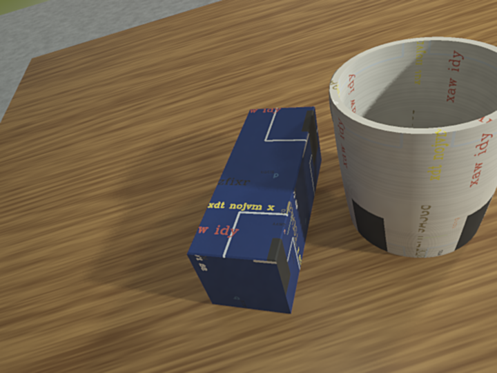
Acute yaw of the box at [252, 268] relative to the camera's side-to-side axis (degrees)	75
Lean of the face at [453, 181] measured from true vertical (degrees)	2
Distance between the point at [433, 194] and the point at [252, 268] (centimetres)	10
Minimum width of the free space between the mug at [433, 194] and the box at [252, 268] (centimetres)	1
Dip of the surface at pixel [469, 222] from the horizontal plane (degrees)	85
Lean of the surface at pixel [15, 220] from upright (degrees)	90
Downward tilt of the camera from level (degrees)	41
